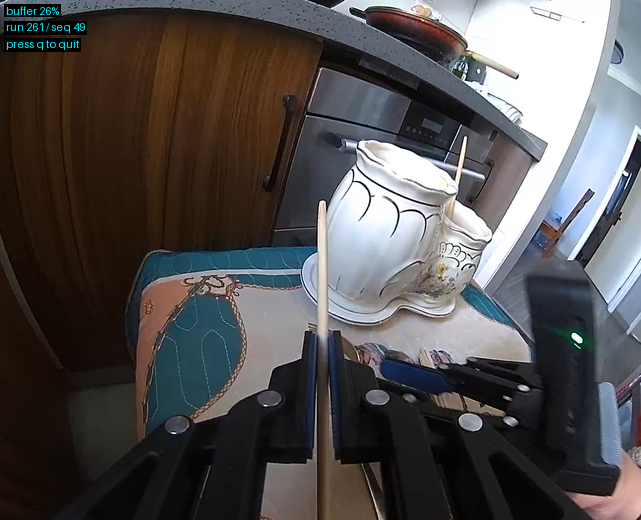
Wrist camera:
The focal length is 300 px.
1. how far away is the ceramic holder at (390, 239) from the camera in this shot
Around 0.204m.
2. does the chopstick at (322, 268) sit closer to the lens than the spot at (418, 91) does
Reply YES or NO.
YES.
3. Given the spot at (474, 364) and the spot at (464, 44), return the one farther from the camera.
The spot at (464, 44).
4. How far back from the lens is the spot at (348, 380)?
Around 0.083m.
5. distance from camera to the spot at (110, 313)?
Around 0.423m.
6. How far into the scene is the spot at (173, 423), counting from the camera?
Around 0.061m.
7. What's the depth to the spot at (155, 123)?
Around 0.295m.
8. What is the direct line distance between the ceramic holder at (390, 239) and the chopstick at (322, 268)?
Around 0.084m.
